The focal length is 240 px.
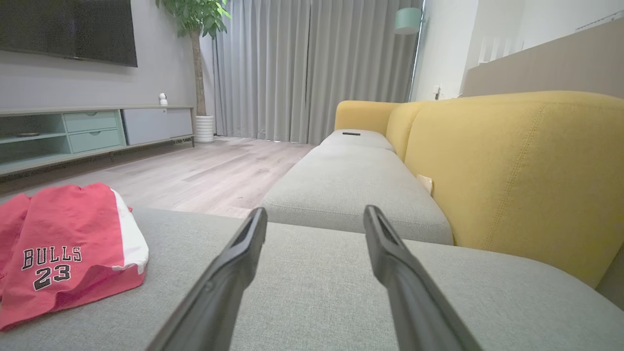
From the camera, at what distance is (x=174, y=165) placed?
2.220 metres

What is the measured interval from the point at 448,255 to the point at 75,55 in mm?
2863

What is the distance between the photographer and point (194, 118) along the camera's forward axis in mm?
2977

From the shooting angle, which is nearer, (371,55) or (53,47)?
(53,47)

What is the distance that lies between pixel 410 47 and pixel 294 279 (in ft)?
12.580

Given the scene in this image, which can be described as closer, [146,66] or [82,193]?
[82,193]

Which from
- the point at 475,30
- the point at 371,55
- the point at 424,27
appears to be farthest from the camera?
the point at 371,55

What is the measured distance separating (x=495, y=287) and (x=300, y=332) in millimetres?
291

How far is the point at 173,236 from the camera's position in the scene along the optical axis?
1.342ft

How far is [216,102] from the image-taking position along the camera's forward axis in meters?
3.932

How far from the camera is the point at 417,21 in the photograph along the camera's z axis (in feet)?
8.634

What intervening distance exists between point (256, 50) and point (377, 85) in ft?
6.139

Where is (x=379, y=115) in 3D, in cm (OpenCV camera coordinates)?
(75.3, -89.6, 270.4)

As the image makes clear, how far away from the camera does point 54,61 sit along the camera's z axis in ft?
5.814

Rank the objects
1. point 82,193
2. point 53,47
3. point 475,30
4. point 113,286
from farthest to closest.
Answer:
1. point 53,47
2. point 475,30
3. point 82,193
4. point 113,286

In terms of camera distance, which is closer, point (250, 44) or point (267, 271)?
point (267, 271)

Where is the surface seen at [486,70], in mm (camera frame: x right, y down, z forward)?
(954, -680, 1279)

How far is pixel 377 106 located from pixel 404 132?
1.240m

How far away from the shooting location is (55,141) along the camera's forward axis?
5.373 ft

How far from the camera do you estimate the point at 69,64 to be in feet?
6.164

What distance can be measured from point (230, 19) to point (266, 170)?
2.793 metres

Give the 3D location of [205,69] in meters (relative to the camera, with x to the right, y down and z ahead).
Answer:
(-1.598, -1.878, 3.561)

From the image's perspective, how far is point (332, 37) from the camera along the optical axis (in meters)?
3.338
